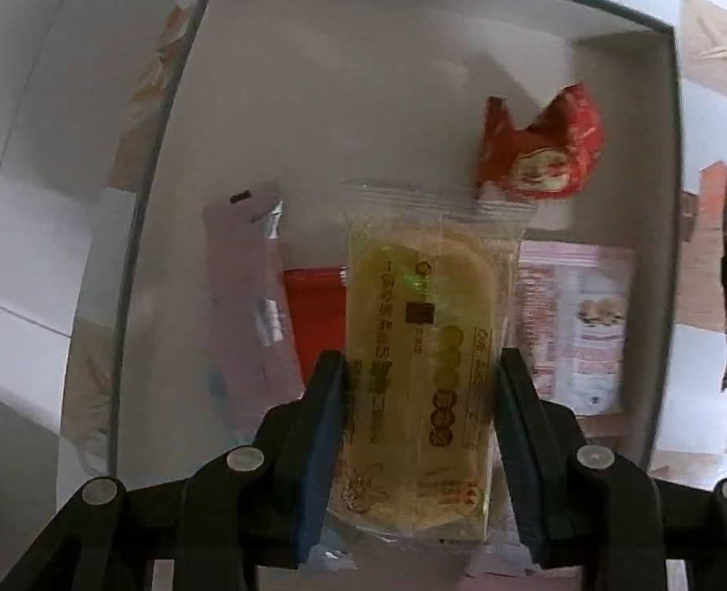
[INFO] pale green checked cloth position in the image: not in frame
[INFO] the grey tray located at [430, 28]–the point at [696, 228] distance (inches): 6.7
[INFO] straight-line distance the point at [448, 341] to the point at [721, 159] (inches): 8.6
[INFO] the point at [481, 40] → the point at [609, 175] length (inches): 3.6
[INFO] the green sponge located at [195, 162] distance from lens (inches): no green sponge in this image
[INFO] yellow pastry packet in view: yes
